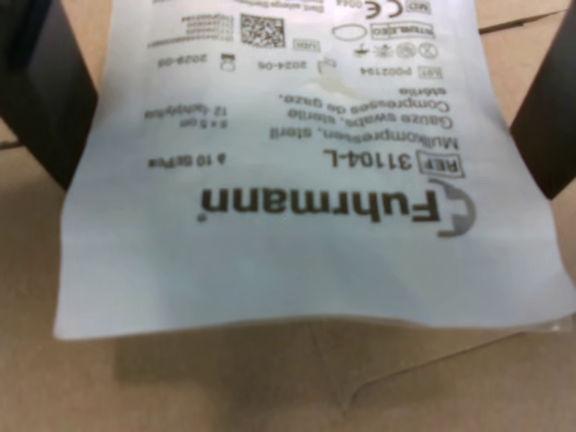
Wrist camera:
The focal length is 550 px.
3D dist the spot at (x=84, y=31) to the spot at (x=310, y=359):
0.097 m
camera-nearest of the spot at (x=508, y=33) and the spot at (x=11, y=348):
the spot at (x=11, y=348)
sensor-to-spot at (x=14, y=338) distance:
0.100 m
